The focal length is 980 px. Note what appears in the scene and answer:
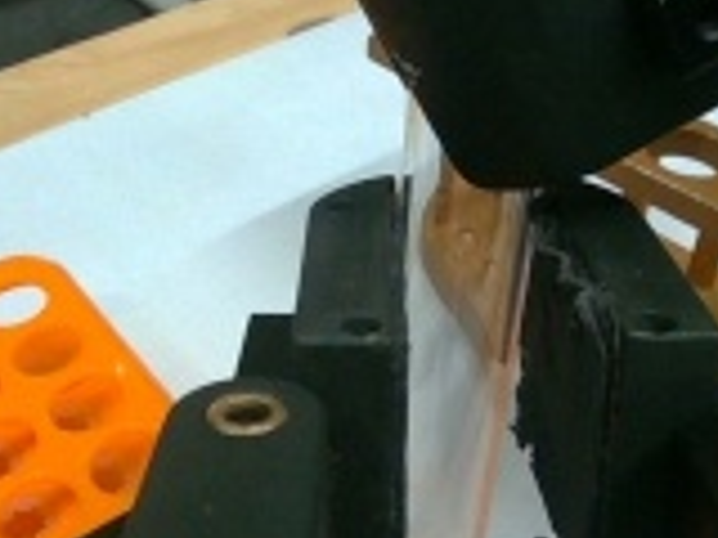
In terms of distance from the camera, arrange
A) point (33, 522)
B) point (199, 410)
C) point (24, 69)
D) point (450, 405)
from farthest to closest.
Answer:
1. point (24, 69)
2. point (33, 522)
3. point (450, 405)
4. point (199, 410)

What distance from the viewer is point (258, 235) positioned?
1.192 ft

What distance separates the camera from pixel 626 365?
0.074 meters

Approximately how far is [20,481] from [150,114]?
0.237 m

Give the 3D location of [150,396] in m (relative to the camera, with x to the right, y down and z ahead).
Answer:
(-0.051, 0.031, 0.240)

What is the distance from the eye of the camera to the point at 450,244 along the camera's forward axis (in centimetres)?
8.4

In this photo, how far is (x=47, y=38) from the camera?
179.1cm

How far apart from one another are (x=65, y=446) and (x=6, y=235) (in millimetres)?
158

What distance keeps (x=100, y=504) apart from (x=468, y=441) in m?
0.143

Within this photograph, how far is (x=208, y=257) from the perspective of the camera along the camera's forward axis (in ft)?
1.164

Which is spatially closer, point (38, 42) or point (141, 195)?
point (141, 195)

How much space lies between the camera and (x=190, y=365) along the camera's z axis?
31.4 cm

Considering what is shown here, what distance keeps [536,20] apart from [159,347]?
0.860 ft

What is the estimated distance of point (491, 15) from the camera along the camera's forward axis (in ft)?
0.242

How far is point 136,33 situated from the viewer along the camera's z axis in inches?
20.68

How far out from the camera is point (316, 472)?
2.60 inches

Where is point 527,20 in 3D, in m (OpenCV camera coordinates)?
(0.013, -0.019, 0.074)

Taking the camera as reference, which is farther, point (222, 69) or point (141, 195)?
point (222, 69)

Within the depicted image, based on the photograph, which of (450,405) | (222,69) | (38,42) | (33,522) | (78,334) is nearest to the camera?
(450,405)

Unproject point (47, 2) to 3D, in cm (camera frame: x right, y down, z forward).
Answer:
(-61.3, -52.6, 190.4)

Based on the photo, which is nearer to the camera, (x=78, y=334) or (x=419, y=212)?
(x=419, y=212)

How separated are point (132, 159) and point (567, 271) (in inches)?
13.39

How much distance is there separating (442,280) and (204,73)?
1.267 ft
